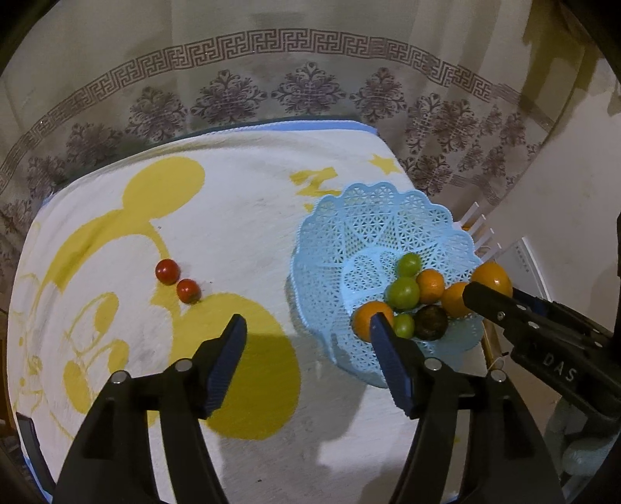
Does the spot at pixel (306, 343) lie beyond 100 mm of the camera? Yes.
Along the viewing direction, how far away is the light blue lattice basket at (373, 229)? 275 mm.
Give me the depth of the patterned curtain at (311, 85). 373 mm.
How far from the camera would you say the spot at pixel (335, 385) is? 206 mm.
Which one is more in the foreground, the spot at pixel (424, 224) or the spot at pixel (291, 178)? The spot at pixel (424, 224).
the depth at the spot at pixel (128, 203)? 289 mm.
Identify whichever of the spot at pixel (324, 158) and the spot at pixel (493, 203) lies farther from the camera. The spot at pixel (493, 203).
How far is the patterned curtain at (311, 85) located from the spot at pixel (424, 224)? 335 mm.
